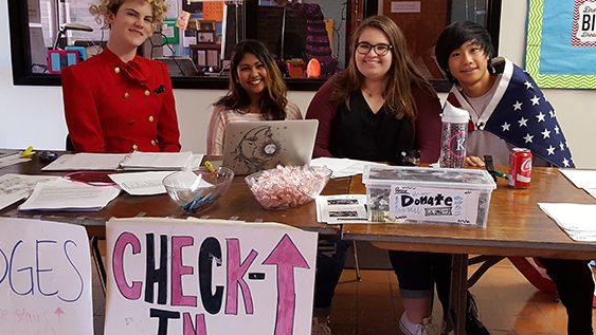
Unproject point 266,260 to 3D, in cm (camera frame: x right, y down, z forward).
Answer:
(-7, 22, 151)

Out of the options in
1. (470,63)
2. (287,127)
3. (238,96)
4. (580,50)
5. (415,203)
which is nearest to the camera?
(415,203)

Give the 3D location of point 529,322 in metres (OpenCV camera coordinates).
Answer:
(0.91, 0.61, 2.47)

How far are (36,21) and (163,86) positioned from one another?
1371mm

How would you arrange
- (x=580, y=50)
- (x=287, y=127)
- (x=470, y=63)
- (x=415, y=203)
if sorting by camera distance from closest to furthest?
(x=415, y=203) → (x=287, y=127) → (x=470, y=63) → (x=580, y=50)

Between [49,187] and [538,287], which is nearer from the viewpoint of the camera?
[49,187]

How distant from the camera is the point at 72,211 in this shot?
158cm

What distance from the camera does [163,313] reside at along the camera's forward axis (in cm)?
156

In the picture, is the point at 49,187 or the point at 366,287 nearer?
the point at 49,187

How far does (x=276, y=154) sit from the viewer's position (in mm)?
1860

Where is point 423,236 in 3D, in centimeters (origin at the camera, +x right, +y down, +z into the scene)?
(28, 15, 143)

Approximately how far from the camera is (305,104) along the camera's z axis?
3.45 m

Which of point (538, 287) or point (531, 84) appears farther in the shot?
point (538, 287)

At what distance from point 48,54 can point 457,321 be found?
2.86 m

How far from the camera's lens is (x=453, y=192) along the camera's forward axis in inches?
58.1

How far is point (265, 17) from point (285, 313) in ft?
7.50

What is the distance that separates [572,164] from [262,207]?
4.04ft

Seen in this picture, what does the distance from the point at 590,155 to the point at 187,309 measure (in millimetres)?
2547

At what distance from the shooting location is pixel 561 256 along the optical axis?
1.40 metres

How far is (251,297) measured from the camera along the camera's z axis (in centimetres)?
153

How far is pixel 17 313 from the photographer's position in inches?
63.7

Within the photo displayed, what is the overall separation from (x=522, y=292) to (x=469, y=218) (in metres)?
1.46

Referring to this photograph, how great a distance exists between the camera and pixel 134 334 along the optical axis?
5.18 feet
